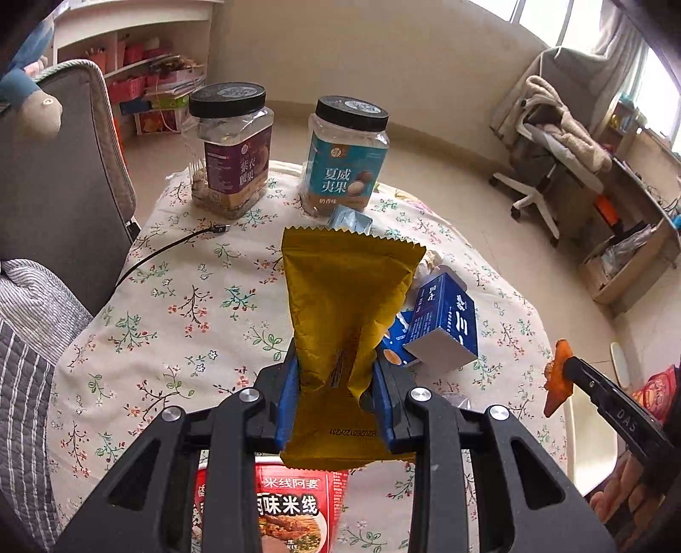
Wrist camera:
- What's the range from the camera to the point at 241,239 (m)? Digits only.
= 0.306
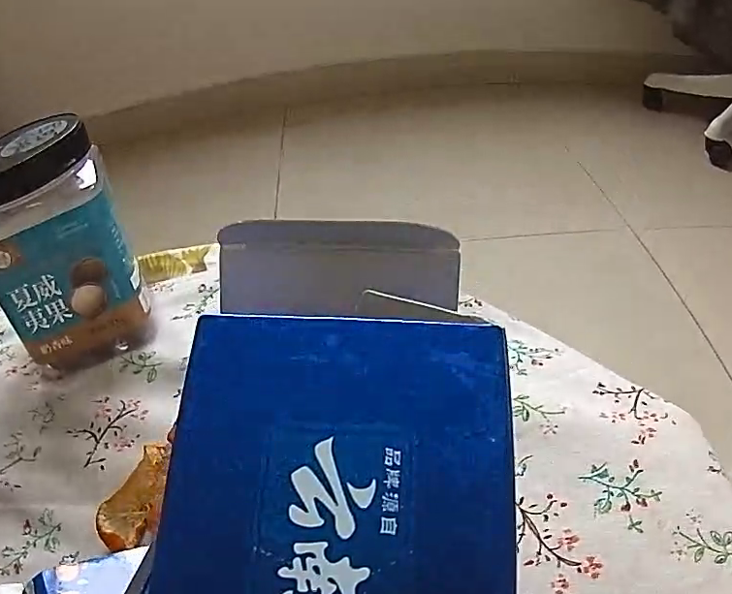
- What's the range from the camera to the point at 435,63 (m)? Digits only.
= 1.481
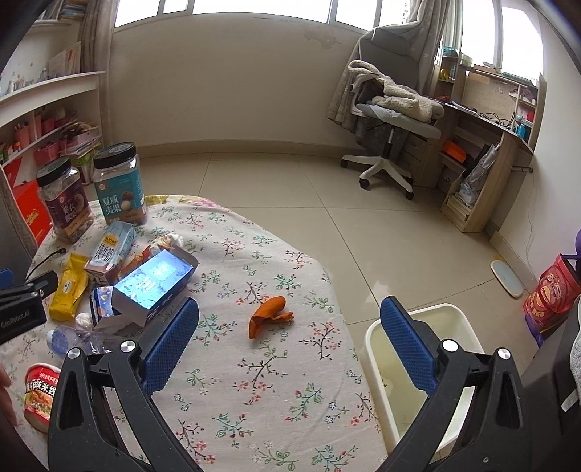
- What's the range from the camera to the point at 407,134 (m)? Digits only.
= 1.442
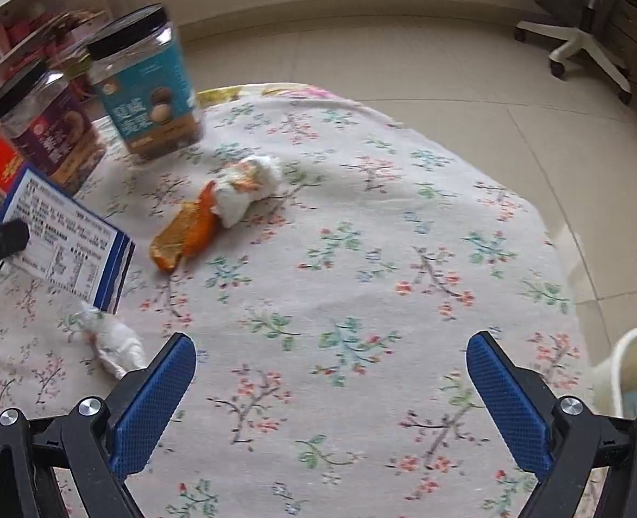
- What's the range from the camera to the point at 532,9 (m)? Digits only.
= 0.989
